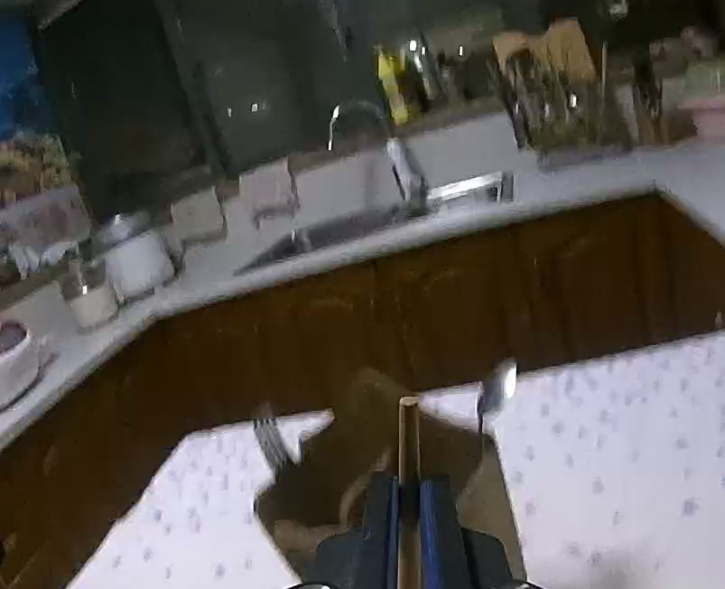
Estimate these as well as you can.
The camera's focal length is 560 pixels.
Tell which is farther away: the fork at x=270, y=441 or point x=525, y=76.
point x=525, y=76
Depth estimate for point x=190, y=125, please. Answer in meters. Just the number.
2.15
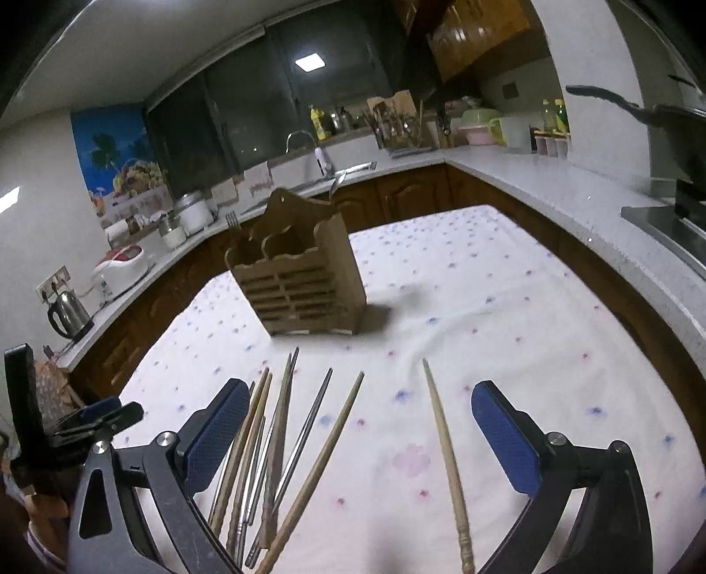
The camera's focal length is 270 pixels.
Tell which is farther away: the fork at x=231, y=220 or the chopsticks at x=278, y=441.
fork
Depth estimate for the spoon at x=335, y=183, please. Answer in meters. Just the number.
1.21
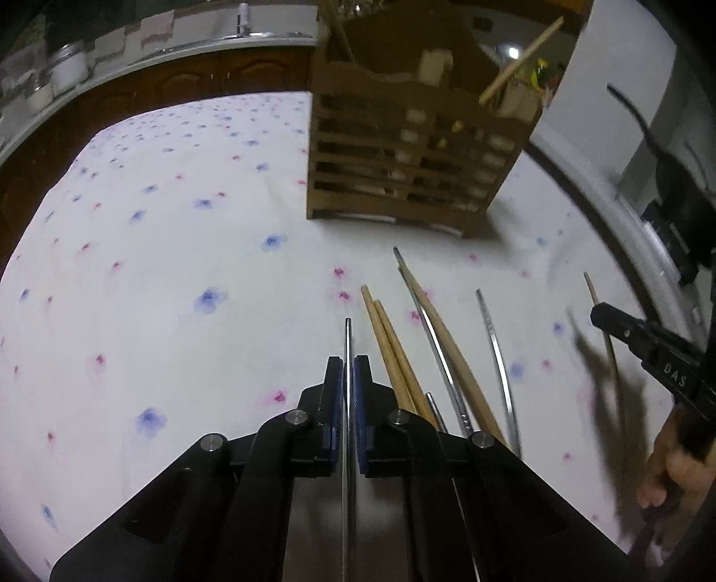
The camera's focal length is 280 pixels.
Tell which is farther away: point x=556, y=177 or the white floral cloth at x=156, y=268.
point x=556, y=177
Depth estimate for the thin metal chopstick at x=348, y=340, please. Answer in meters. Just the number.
0.15
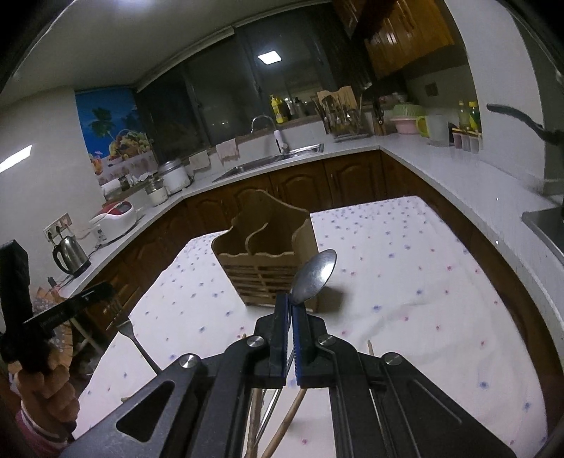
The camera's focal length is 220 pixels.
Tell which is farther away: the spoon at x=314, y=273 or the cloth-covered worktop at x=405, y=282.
cloth-covered worktop
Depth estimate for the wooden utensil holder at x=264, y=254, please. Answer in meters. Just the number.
0.29
